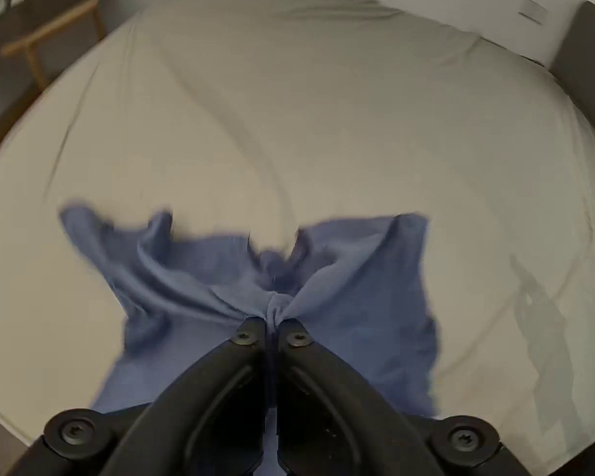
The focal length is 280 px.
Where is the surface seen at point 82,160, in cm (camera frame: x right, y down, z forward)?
(-37.8, -12.6, 37.6)

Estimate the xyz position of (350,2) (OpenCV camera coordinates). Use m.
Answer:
(0.239, -0.938, 0.829)

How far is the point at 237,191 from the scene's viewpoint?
0.37 metres

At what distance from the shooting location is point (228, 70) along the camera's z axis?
1.683ft

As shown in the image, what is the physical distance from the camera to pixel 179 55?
0.54m

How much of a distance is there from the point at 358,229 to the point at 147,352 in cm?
28.7

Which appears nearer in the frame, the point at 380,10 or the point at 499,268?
the point at 499,268

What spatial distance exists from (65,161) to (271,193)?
0.39 metres

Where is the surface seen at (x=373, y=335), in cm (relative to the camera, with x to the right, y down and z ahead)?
(8.2, 10.7, 28.6)

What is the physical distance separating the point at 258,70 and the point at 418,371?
61.2 cm

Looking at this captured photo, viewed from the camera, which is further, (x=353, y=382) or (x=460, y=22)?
(x=460, y=22)

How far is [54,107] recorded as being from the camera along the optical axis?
0.44m

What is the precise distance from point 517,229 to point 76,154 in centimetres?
79.6

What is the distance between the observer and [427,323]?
11.93 inches

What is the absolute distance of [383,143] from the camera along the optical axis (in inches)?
17.41

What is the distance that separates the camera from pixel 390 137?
1.481ft

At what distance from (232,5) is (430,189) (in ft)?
3.13

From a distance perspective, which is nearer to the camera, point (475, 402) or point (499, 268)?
point (475, 402)

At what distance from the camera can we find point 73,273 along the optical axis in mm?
289

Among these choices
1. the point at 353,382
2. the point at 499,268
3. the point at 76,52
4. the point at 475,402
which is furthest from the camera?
the point at 76,52

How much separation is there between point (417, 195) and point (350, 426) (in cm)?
39.5

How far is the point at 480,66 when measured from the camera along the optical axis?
0.69 meters

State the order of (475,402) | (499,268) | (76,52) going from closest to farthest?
1. (475,402)
2. (499,268)
3. (76,52)
